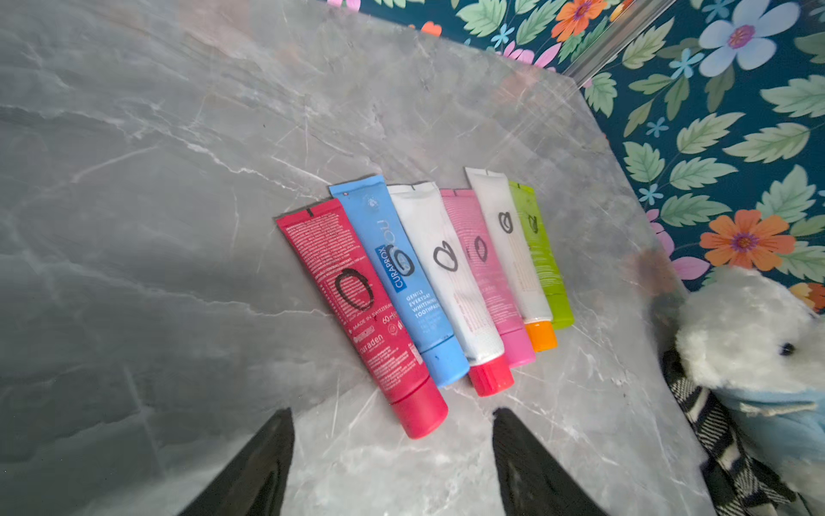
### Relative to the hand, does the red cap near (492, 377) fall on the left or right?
Right.

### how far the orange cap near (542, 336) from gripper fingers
Approx. 16.9 centimeters.

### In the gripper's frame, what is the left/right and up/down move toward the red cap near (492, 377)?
6.0 centimeters to the right; 6.3 centimeters down.

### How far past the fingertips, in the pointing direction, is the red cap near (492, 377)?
Approx. 7.4 centimeters.

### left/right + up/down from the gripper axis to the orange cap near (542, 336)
10.9 centimeters to the right; 6.4 centimeters down.

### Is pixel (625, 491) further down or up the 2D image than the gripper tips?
Down.

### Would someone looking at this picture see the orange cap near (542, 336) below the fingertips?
No.

